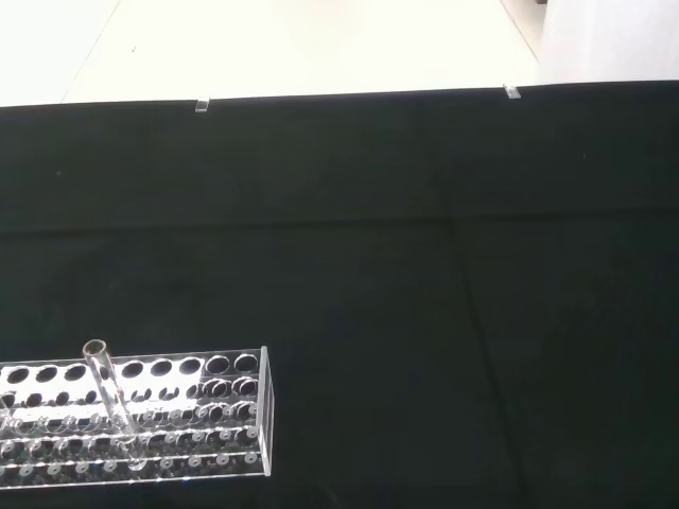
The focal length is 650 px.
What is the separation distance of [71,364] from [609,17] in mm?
1329

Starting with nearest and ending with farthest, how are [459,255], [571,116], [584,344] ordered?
[584,344]
[459,255]
[571,116]

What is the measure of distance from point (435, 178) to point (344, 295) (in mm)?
258

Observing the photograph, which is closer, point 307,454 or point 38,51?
point 307,454

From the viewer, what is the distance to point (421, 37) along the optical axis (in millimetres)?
2794

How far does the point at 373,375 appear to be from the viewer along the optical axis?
627 millimetres

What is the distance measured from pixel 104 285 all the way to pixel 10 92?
68.64 inches

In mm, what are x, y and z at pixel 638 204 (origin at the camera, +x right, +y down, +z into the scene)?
(376, -66, 834)

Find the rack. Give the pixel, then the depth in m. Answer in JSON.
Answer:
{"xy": [137, 418], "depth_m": 0.533}

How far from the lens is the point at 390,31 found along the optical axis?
2844mm

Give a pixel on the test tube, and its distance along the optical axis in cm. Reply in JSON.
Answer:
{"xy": [111, 401], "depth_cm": 49.7}

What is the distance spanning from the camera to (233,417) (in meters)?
0.54

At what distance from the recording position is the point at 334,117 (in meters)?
1.01

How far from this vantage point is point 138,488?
1.777 ft

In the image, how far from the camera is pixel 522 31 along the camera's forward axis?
2.84 metres

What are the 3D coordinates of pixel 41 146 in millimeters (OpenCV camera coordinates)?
(-438, -159, 954)

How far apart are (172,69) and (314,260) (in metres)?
2.06

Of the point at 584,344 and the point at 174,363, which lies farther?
the point at 584,344

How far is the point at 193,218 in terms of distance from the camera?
82.0 cm
